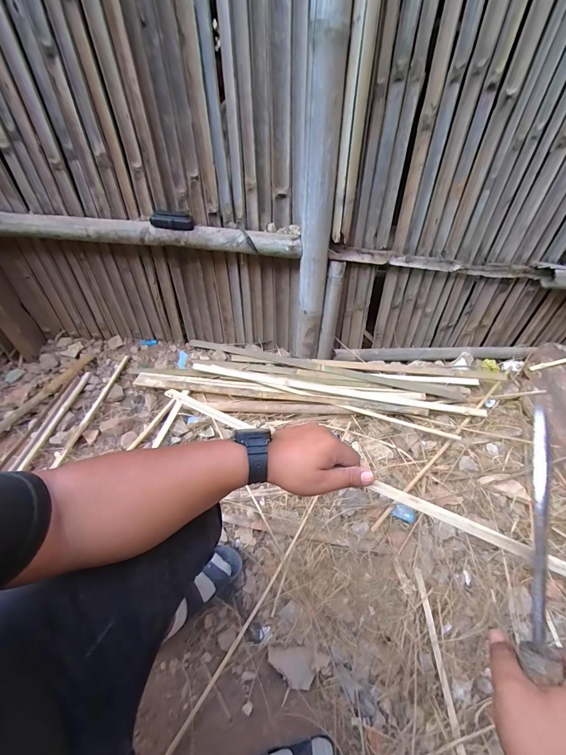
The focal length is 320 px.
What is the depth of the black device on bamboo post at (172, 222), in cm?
87.5
